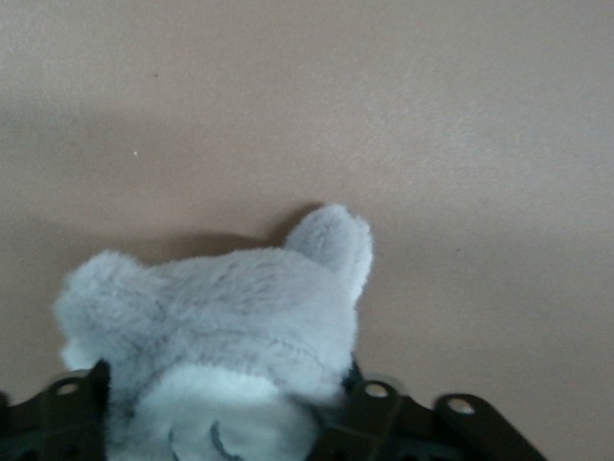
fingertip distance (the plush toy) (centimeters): 6
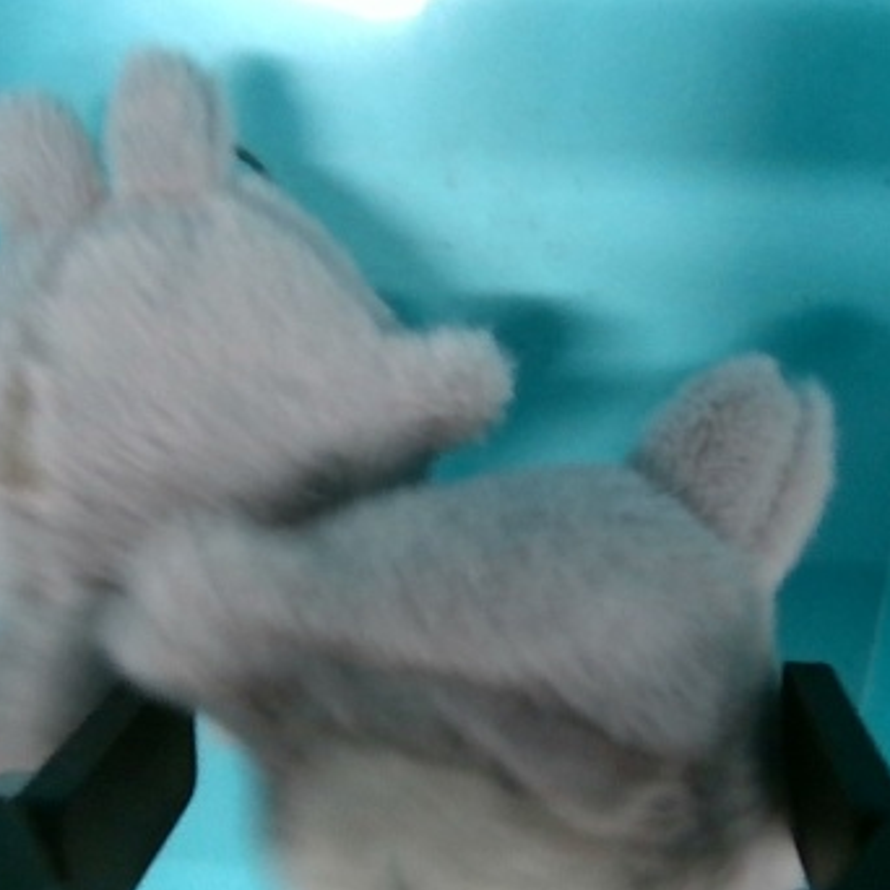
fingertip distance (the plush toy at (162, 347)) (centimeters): 8
